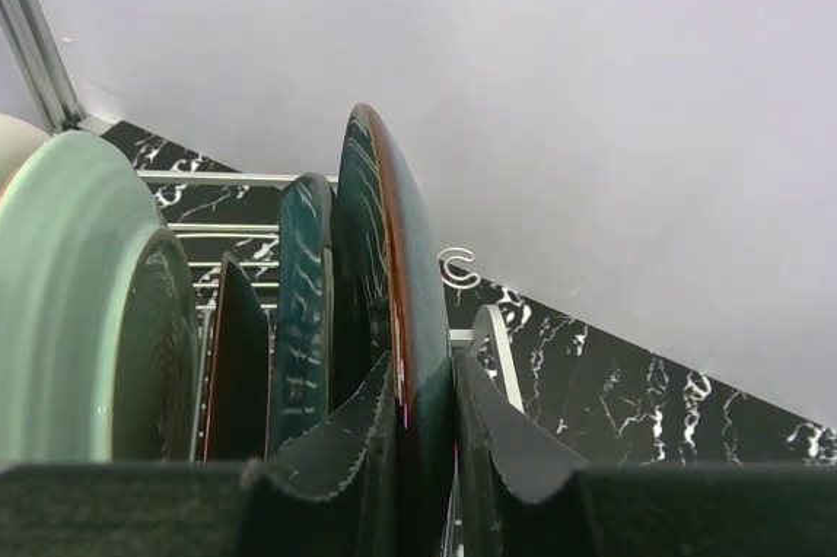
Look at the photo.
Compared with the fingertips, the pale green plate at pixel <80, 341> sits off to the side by 4 inches left.
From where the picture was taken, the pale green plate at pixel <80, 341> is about 6 inches away.
